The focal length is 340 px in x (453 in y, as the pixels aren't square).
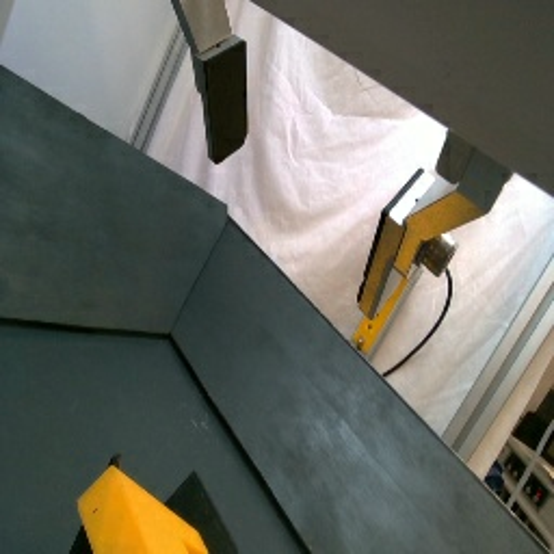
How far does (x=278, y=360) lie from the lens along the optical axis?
0.501 metres

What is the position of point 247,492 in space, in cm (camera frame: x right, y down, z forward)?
(-2.7, 18.8, 39.7)

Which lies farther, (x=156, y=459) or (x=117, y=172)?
(x=117, y=172)

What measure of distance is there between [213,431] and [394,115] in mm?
542

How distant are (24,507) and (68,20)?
869 mm

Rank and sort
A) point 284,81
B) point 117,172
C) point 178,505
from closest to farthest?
point 178,505 < point 117,172 < point 284,81

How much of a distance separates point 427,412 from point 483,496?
137 mm

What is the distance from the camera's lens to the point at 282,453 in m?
0.428

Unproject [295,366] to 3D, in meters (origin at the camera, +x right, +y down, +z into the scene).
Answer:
(0.036, 0.096, 0.495)

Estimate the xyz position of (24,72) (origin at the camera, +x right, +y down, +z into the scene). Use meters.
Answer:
(-0.572, -0.362, 0.782)

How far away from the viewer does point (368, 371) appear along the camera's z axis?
1.622 ft

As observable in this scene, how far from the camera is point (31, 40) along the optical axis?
0.771 meters

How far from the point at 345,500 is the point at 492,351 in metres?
0.287

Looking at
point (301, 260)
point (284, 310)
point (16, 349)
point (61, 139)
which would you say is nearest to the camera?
point (16, 349)

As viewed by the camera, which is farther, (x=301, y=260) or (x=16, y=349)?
(x=301, y=260)

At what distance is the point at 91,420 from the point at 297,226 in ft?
1.551

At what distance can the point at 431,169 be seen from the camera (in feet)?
1.912

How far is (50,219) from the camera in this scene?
0.390m

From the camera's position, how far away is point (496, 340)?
0.499m

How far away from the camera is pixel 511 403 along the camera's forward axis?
1.545 feet

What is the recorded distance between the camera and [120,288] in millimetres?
457

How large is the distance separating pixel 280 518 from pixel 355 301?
0.317 metres

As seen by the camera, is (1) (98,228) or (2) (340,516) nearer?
(2) (340,516)
